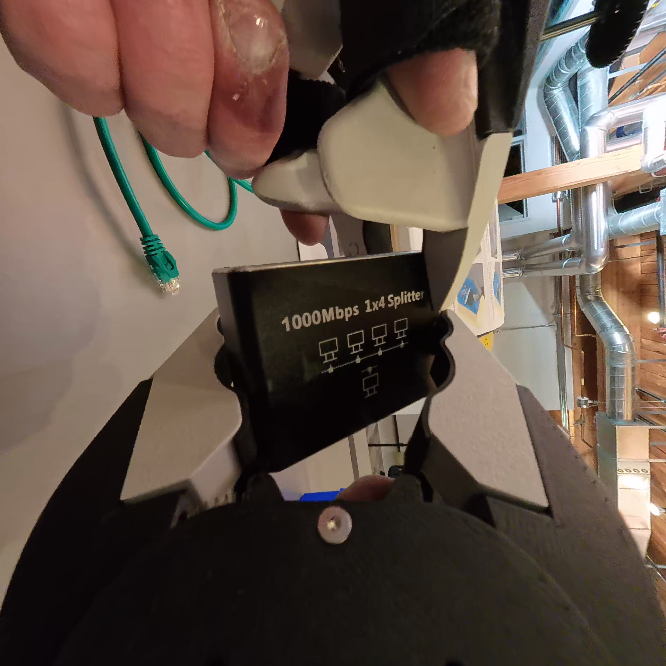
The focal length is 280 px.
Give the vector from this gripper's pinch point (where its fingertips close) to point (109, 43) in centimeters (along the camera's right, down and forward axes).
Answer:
(-4.8, -4.7, -9.3)

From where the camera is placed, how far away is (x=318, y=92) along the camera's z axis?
99 mm

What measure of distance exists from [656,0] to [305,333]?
12.709ft

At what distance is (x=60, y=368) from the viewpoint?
0.14m

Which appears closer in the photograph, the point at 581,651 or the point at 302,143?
the point at 581,651

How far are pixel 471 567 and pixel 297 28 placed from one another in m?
0.14

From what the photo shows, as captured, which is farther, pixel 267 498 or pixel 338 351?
pixel 338 351

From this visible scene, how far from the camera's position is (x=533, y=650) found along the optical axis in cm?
3.7

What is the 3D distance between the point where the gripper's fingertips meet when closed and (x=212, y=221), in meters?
0.18

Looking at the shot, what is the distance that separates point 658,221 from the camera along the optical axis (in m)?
2.05

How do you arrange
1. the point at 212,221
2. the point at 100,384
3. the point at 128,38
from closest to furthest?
1. the point at 128,38
2. the point at 100,384
3. the point at 212,221

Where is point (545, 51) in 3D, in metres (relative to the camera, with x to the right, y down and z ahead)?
(2.107, -2.796, 2.776)

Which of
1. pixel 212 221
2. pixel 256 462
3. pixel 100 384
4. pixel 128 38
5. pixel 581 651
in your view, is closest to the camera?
pixel 581 651

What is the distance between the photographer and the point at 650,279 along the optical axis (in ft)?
10.40

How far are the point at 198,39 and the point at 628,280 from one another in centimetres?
483.5

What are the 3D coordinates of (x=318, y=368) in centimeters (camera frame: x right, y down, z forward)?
(-0.4, 1.1, 8.9)

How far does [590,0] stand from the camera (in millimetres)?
2262

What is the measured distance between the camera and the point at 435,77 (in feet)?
0.21

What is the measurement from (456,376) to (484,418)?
16mm

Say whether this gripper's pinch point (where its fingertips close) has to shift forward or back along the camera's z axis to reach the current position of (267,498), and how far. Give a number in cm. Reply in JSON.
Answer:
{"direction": "back", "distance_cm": 9.6}

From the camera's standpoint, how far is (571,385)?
4096 mm

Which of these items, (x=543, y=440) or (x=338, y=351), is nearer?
(x=543, y=440)

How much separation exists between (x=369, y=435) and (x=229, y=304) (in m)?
4.68

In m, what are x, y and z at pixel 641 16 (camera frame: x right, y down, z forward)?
(1.297, -1.331, 1.176)

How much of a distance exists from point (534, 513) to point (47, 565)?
8.9 centimetres

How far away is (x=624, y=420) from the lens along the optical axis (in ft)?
9.15

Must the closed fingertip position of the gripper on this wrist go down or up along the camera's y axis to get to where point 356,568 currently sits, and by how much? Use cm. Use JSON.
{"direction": "down", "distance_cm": 5.2}
